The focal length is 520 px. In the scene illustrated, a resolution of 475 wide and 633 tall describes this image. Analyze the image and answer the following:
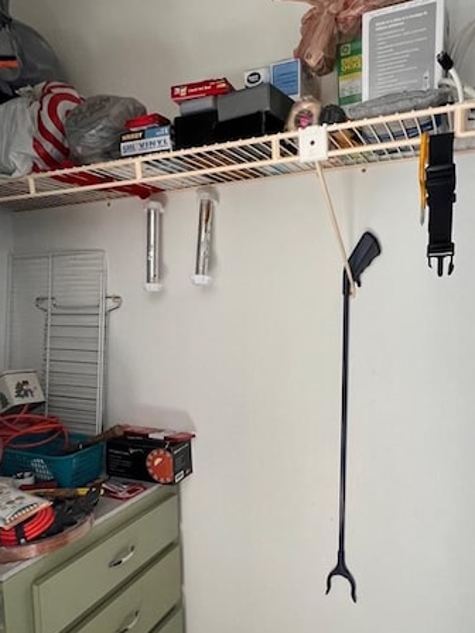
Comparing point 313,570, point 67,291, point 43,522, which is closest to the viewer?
point 43,522

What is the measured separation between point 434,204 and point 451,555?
0.85m

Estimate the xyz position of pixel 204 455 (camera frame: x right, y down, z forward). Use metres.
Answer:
(-0.10, 0.42, 1.51)

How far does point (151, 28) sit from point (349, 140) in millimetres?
792

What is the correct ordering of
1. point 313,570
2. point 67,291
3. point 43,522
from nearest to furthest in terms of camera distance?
point 43,522 < point 313,570 < point 67,291

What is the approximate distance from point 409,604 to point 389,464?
37cm

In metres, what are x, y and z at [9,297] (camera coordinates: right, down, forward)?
(-0.78, -0.06, 1.79)

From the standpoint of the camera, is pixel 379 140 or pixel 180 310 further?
pixel 180 310

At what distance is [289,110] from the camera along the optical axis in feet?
3.85

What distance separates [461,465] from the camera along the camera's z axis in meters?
1.21

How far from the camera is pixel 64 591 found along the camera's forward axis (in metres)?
1.11

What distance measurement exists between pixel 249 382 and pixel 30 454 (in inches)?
25.3

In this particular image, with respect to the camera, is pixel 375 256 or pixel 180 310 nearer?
pixel 375 256

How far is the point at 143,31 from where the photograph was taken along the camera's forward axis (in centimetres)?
160

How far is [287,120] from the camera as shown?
45.9 inches

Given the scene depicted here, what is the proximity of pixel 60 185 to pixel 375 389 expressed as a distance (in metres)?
0.97

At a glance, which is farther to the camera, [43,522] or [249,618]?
[249,618]

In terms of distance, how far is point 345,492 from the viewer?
1.32 metres

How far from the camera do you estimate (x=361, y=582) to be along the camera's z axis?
132cm

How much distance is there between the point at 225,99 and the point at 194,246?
441mm

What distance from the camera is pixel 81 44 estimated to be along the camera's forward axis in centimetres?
169

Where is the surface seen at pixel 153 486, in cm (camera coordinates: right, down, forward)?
(-24, 49, 144)

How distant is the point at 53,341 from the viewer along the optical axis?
5.65 ft
